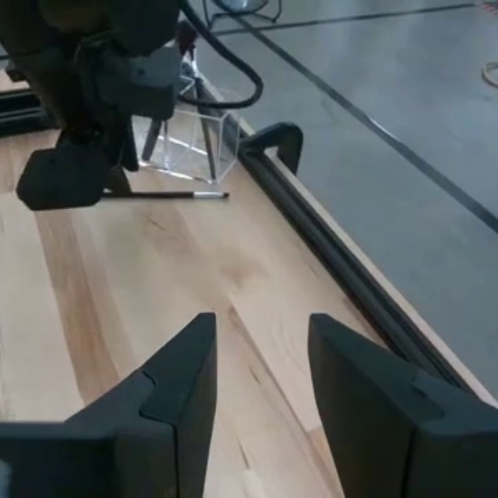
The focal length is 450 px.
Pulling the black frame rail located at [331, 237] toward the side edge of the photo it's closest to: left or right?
right
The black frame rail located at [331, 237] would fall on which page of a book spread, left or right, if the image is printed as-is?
right
